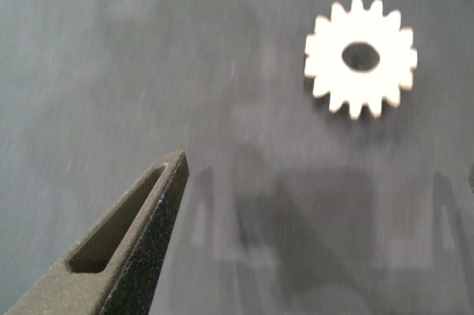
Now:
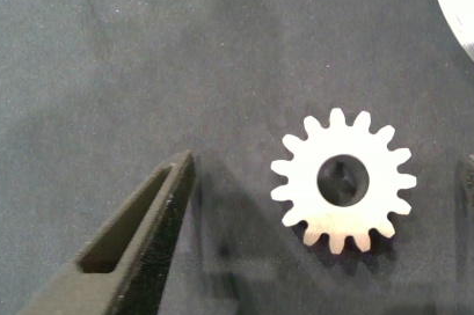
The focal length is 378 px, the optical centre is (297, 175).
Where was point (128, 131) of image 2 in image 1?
[181, 34]
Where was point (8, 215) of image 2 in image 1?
[83, 101]
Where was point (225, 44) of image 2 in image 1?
out of view
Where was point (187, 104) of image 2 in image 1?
[229, 13]
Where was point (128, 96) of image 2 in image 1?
[181, 6]
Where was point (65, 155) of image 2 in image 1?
[129, 53]
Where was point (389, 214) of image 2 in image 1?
[394, 106]
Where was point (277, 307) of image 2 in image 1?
[302, 179]
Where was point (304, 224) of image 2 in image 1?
[324, 111]
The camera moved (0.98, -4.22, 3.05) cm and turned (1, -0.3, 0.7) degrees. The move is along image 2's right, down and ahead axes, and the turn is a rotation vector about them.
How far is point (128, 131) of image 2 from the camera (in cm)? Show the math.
In image 1: (181, 34)
Lens distortion: small
Without the rotation = (181, 34) rotated by (-1, 0.3, -0.7) degrees = (182, 43)
Disparity in y = 43 - 131 = -88 px
Pixels from centre = 43 - 175 = -132 px
Depth = (focal length × move down - pixels from centre × move ahead) / disparity = (378 × (-4.22) - (-132) × 3.05) / (-88) = (-1595.16 - (-402.6)) / (-88) = -1192.56 / (-88) = 13.6 cm
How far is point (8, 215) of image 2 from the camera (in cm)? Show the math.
In image 1: (83, 101)
Lens distortion: small
Without the rotation = (83, 101) rotated by (-1, 0.3, -0.7) degrees = (85, 111)
Disparity in y = 111 - 215 = -104 px
Pixels from centre = 111 - 175 = -64 px
Depth = (focal length × move down - pixels from centre × move ahead) / disparity = (378 × (-4.22) - (-64) × 3.05) / (-104) = (-1595.16 - (-195.2)) / (-104) = -1399.96 / (-104) = 13.5 cm
